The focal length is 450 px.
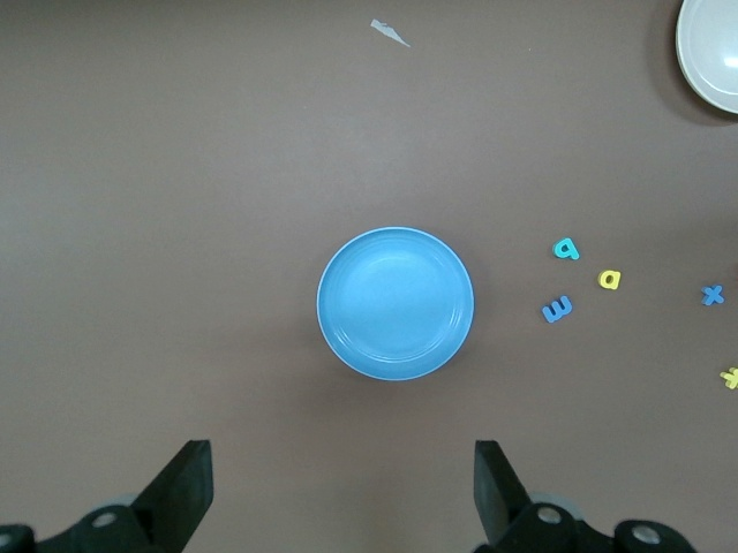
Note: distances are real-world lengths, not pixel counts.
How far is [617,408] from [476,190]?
14.00 inches

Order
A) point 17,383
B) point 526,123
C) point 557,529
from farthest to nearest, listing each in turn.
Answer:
point 17,383, point 526,123, point 557,529

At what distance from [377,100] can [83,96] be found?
366 mm

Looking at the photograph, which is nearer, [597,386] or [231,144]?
[231,144]

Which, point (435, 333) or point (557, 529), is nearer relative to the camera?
point (557, 529)

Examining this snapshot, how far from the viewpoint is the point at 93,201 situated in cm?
56.9

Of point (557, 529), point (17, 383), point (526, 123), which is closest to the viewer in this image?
point (557, 529)

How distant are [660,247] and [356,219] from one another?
0.396 meters

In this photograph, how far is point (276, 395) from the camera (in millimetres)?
605

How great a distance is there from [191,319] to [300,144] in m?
0.269

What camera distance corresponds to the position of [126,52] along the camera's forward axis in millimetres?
544

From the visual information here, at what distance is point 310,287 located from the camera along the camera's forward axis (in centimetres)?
58.4

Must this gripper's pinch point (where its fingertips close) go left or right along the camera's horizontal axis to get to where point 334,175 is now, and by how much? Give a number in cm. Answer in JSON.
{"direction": "left", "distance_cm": 3.7}

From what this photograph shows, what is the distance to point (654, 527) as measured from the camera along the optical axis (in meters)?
0.097

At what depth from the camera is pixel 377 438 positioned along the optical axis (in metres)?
0.613

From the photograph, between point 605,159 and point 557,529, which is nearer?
point 557,529

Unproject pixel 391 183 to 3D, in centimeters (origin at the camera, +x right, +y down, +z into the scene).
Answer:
(2.4, -12.4, 56.6)

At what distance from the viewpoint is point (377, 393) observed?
604mm

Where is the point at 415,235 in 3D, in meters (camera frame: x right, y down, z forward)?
(0.053, -0.057, 0.555)

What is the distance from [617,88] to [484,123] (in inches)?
6.68

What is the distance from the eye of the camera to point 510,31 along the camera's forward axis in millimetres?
540

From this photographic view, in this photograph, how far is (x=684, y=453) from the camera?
616 mm

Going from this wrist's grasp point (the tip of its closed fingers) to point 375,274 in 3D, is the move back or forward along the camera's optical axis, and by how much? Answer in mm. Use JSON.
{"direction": "forward", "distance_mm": 413}

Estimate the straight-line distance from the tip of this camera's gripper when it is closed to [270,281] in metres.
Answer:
0.441

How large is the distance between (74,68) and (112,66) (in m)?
0.047

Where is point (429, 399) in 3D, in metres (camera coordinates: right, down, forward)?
(0.077, 0.159, 0.605)

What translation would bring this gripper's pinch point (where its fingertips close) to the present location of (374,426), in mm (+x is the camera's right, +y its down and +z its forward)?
(12, 137, 446)
